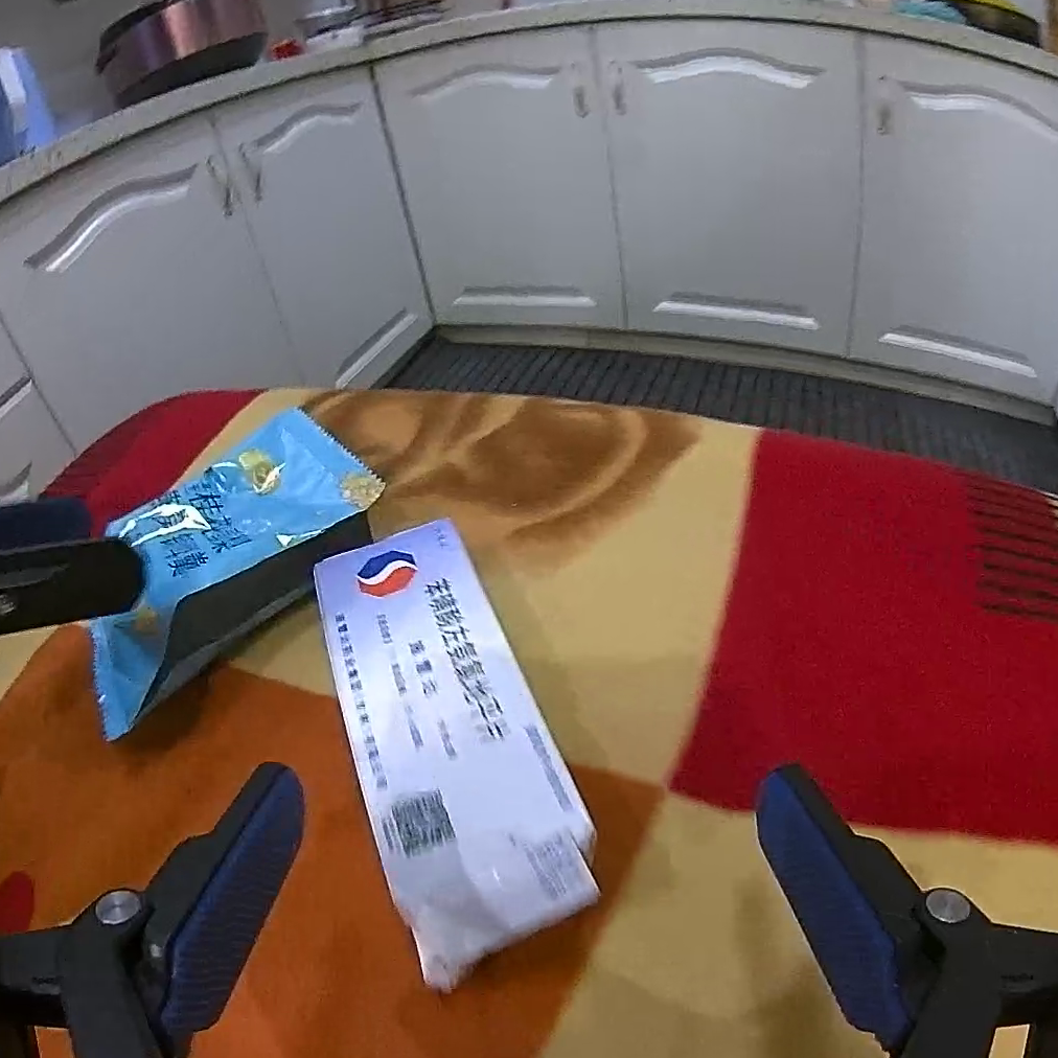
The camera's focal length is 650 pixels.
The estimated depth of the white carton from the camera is 127 mm.
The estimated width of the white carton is 44 mm.
